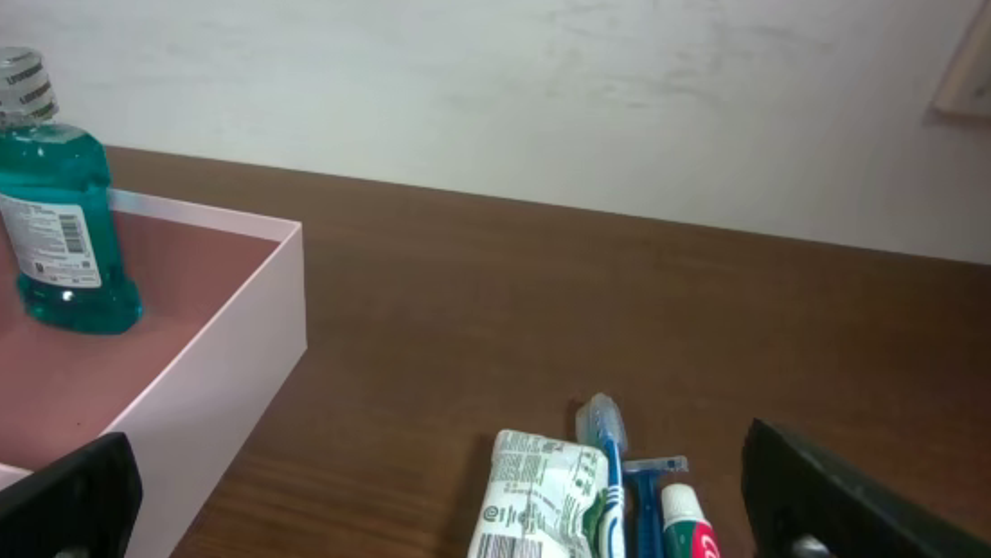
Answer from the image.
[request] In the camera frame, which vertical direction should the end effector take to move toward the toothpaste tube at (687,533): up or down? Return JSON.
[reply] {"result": "down"}
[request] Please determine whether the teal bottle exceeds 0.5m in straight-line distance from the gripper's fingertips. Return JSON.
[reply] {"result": false}
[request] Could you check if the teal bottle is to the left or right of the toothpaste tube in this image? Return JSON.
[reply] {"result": "left"}
